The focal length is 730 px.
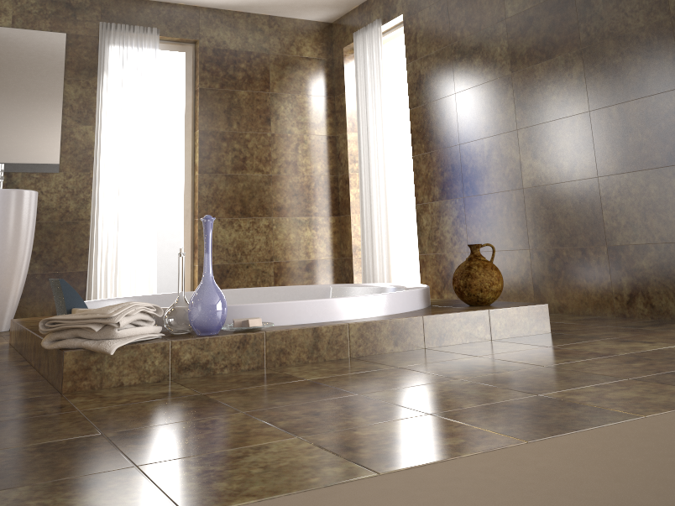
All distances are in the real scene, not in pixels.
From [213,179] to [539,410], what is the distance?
4.51 metres

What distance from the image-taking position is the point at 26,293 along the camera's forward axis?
5.33m

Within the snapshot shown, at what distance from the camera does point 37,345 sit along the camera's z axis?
3.02 metres

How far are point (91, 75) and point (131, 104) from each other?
38 centimetres

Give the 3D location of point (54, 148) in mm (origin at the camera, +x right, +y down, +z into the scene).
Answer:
(-2089, -769, 5390)

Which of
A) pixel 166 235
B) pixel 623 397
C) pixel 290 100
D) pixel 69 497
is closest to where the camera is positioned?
pixel 69 497

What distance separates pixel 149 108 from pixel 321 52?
167 centimetres

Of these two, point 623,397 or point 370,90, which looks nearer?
point 623,397

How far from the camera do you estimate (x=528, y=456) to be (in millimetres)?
1427

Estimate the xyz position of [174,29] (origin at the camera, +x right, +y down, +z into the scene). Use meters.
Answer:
(-1.36, -1.82, 5.81)

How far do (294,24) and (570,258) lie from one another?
3.47 meters

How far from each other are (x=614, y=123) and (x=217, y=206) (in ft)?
10.9

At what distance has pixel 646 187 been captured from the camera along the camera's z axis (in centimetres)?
358

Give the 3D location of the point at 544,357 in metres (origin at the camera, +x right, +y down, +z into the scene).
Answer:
(0.70, 0.34, 2.60)

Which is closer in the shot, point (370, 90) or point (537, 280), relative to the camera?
point (537, 280)

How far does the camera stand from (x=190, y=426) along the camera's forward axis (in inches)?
72.1

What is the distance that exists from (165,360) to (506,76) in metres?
2.85

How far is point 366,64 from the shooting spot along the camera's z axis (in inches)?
231

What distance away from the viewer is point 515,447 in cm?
149

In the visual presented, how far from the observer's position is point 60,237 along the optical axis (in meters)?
5.43

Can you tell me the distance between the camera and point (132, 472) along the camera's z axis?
4.81 feet

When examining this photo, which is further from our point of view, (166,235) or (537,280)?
(166,235)

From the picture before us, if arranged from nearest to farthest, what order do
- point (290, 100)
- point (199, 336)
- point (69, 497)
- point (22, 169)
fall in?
point (69, 497)
point (199, 336)
point (22, 169)
point (290, 100)
